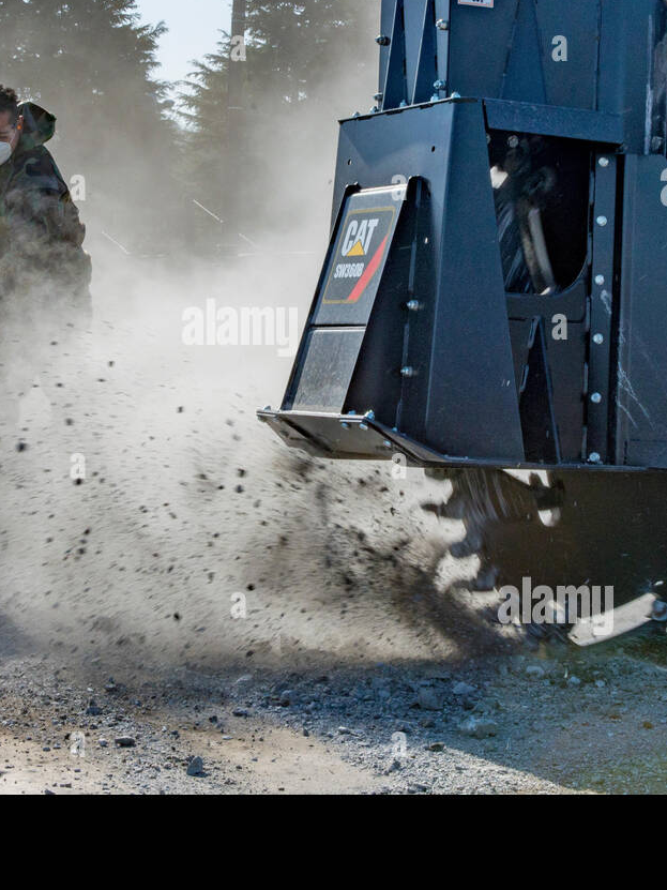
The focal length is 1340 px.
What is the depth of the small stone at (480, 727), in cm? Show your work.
Edge pixels: (458, 727), (497, 728)
Physical size ≈ 12.3 cm
Size in pixels = √((497 - 458)² + (728 - 727)²) = 39 px
Depth = focal length × physical size / size in pixels = 1340 × 12.3 / 39 = 422.6 cm
